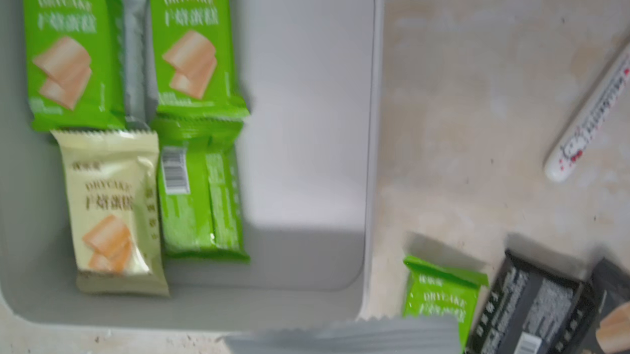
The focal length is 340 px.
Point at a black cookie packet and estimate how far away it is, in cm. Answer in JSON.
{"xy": [531, 300], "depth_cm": 20.7}
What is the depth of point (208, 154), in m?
0.19
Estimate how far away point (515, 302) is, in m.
0.21
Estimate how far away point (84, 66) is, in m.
0.17
